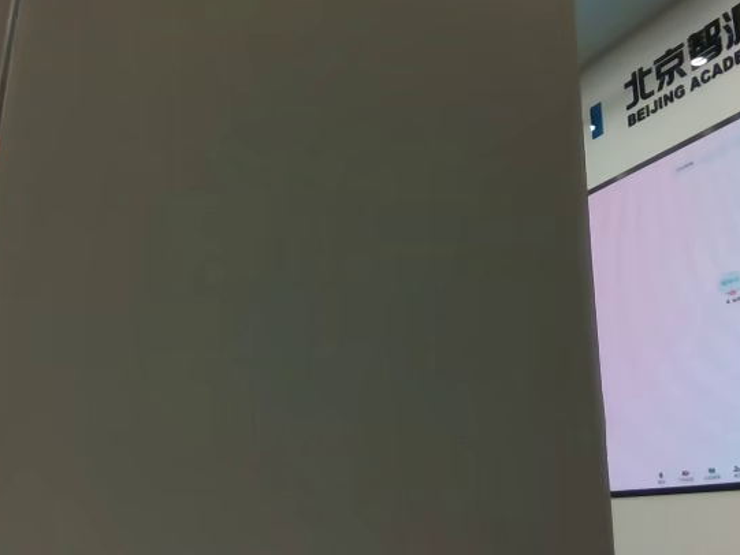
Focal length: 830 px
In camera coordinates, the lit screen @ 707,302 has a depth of 550.1 centimeters.
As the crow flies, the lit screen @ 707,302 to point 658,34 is 203.8 centimeters.
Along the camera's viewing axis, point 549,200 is 57.9 centimeters out.
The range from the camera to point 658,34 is 606.0 centimeters.
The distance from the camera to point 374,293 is 50.1 centimeters.
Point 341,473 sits 46.3 centimeters from the camera.
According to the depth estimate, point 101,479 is 41.0 centimeters from the camera.
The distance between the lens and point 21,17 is 45.4 centimeters.
